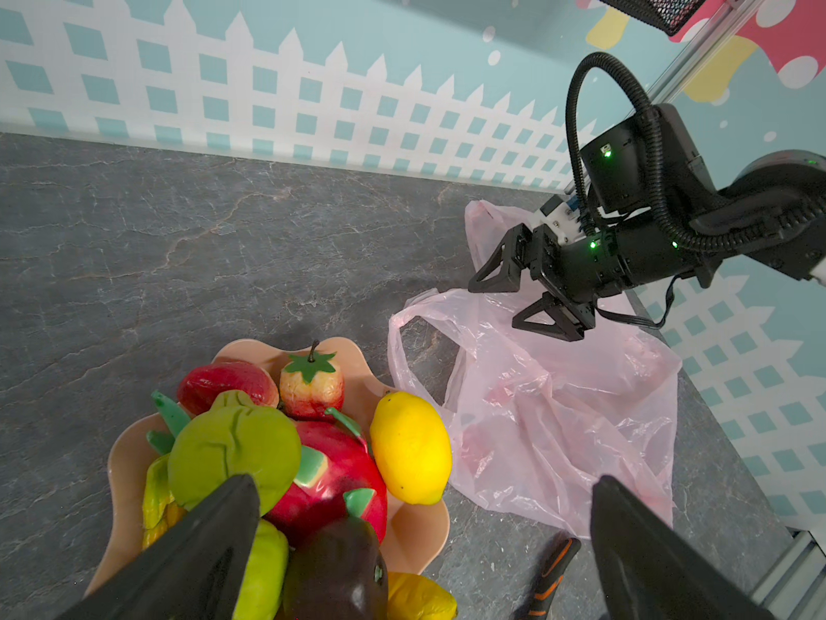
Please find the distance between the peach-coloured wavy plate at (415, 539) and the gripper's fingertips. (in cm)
24.4
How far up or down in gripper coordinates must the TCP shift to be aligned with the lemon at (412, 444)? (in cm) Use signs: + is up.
-13.2
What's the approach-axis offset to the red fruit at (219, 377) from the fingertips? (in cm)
14.7
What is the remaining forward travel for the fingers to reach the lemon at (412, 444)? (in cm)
13.7
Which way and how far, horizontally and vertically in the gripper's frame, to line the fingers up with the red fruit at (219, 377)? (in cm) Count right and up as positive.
-14.8, -7.7
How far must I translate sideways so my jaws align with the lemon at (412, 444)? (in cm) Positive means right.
-0.4
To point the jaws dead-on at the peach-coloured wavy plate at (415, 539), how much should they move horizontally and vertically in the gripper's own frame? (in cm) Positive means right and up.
-0.2, -21.4
